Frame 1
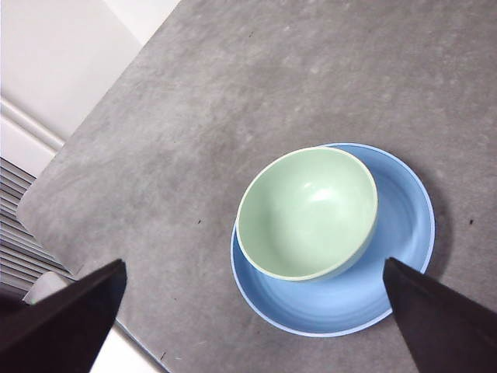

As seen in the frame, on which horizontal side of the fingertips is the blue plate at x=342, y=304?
right
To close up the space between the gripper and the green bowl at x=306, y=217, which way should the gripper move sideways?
right
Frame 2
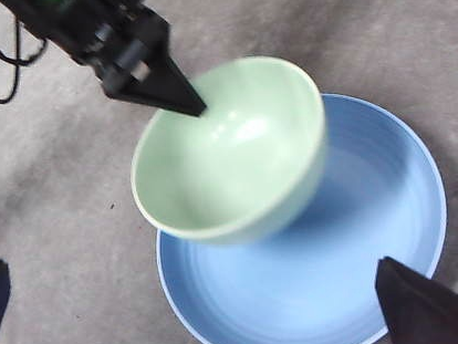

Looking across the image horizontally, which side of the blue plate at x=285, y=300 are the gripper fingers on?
left
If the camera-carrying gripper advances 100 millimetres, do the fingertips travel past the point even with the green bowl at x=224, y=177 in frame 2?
no
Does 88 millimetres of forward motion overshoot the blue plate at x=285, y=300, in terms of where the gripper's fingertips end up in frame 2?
no
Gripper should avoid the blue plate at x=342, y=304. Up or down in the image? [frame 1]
up
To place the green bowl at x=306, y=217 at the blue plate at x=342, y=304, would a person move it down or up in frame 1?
down
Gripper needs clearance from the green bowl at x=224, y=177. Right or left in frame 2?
left
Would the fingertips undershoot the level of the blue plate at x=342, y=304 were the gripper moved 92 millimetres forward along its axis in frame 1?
yes
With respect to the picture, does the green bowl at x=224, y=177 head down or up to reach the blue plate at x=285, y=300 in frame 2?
down
